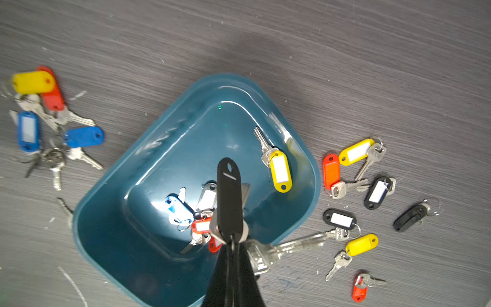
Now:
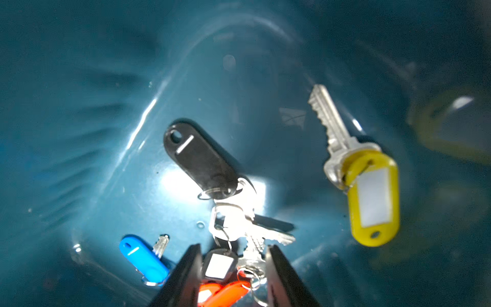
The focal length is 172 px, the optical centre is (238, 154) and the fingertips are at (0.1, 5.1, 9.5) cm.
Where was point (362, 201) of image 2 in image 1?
[274, 171]
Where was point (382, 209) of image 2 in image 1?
[285, 175]
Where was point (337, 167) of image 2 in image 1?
[266, 157]
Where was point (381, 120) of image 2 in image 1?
[277, 141]
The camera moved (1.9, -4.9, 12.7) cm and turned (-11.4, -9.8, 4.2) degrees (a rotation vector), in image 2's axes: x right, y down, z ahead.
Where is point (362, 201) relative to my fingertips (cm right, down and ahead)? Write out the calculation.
In image 1: (274, 171)
Lens distortion: small
With the camera's turn undone = (274, 171) rotated by (11.4, 9.8, -4.2) degrees = (306, 133)
Disparity in y = 133 - 201 = -68 px
Pixels from centre = 133 - 154 = -21 px
Depth = (focal length * move down - pixels from centre * move ahead) / disparity = (172 * (-4.9) - (-21) * 12.7) / (-68) = (-842.8 - (-266.7)) / (-68) = -576.1 / (-68) = 8.5 cm
Right of the camera = (x - centre x) * depth / focal length = (362 - 238) * 8.5 / 172 = 6.1 cm
Down from the camera = (y - centre y) * depth / focal length = (201 - 154) * 8.5 / 172 = 2.3 cm
Offset = (right, down, depth) - fingertips = (6.1, 2.3, 8.5) - (0.1, 5.1, 9.5) = (6.0, -2.8, -1.0) cm
If I closed now, would that point be between the fingertips? no
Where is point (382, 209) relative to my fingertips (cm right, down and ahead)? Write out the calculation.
In image 1: (285, 175)
Lens distortion: small
With the camera's turn undone = (285, 175) rotated by (11.4, 9.8, -4.2) degrees = (319, 136)
Disparity in y = 136 - 209 = -73 px
Pixels from centre = 136 - 154 = -18 px
Depth = (focal length * move down - pixels from centre * move ahead) / disparity = (172 * (-4.9) - (-18) * 12.7) / (-73) = (-842.8 - (-228.6)) / (-73) = -614.2 / (-73) = 8.4 cm
Right of the camera ≈ 7.1 cm
Down from the camera ≈ 2.5 cm
Offset = (right, down, depth) - fingertips = (7.1, 2.5, 8.4) - (0.1, 5.1, 9.5) = (7.0, -2.6, -1.1) cm
If I closed now, would that point be between the fingertips? no
